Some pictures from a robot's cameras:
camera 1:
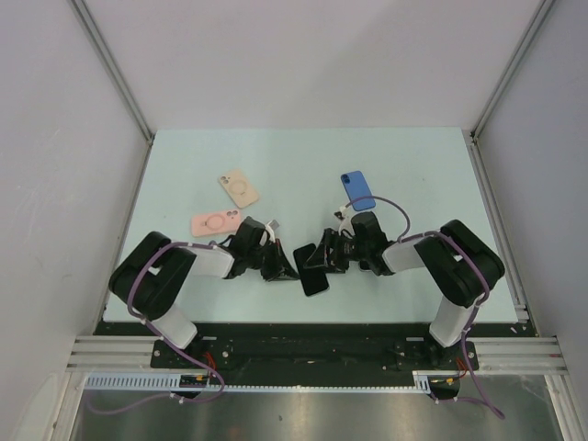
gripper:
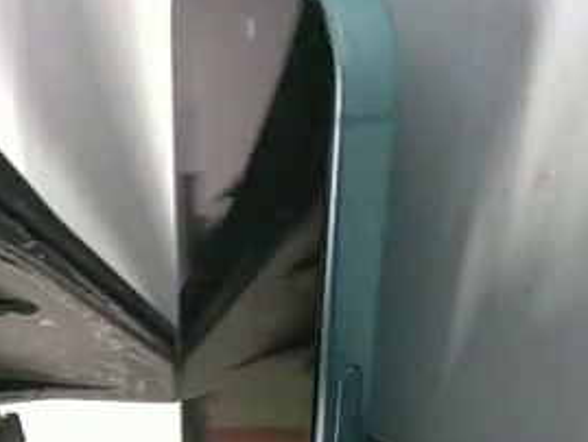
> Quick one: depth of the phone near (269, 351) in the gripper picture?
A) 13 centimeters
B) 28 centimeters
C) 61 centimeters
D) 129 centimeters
A) 13 centimeters
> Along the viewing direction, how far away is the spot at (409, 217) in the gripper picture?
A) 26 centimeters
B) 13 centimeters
B) 13 centimeters
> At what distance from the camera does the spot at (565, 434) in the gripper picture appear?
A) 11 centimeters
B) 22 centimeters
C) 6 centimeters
A) 11 centimeters
